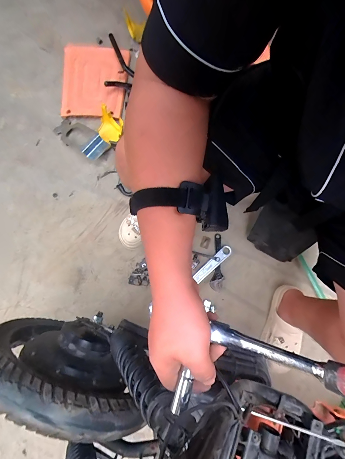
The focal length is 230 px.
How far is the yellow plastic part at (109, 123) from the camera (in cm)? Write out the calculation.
Edges: (103, 104), (115, 143)
Real size: about 15.9 cm
Size in pixels = sqrt((115 - 103)^2 + (143 - 104)^2) = 41 px
Distance from the camera = focal length * real size / size in pixels = 230 * 15.9 / 41 = 89.2 cm
